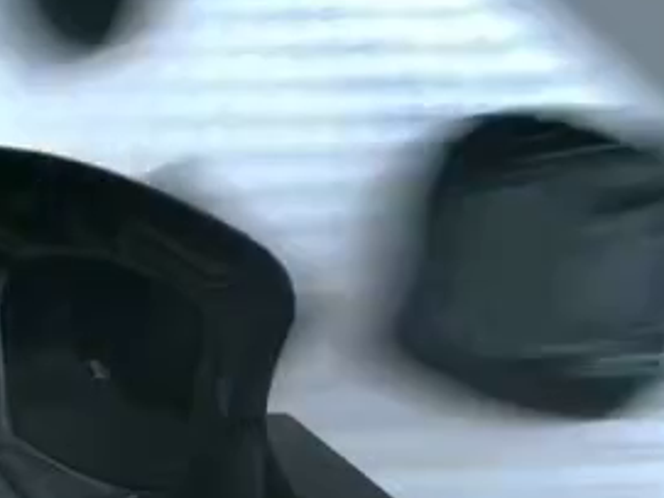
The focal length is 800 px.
> Compute the depth of the rounded black plate at [40, 381] in camera coordinates. Give it in cm.
14.0 centimetres
> Is the gap between the camera and the point at [89, 298] smaller than 9 centimetres?
No
> Does the point at [260, 177] sit beyond the 10 centimetres mark from the camera?
Yes
> what is distance of the point at [415, 302] to the camera
Give it in cm.
25.0 centimetres
